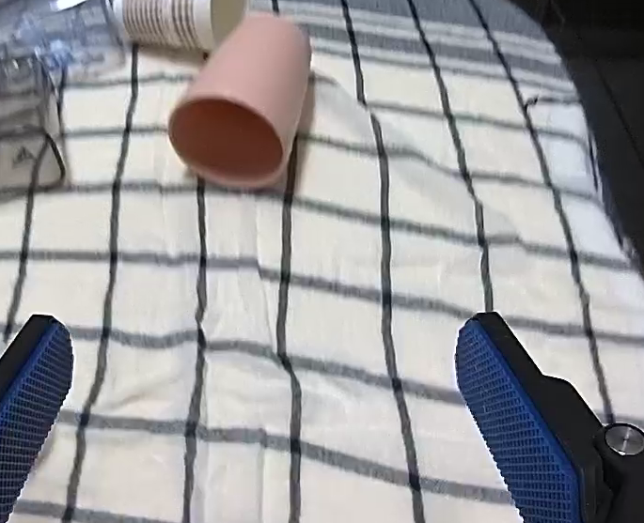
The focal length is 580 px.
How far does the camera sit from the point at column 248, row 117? Estimated at 358 mm.
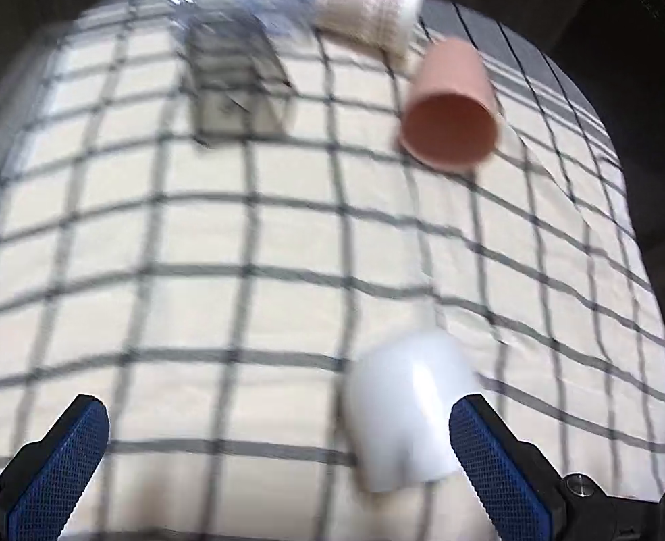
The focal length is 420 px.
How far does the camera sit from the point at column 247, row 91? Estimated at 297 mm.
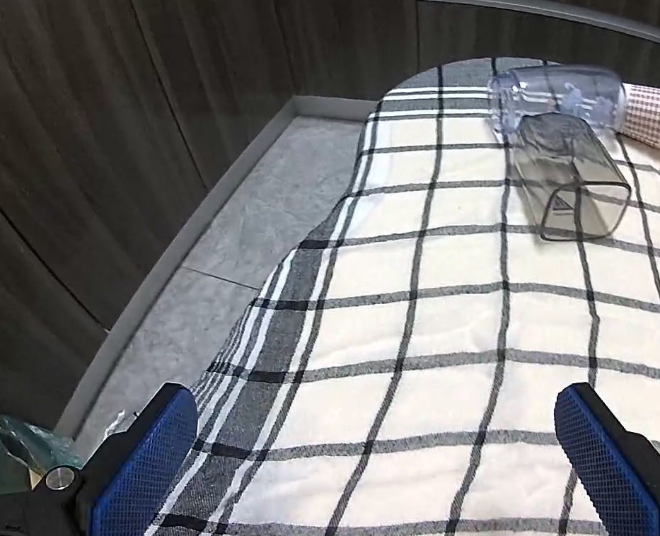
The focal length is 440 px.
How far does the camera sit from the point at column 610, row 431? Estimated at 76 mm.
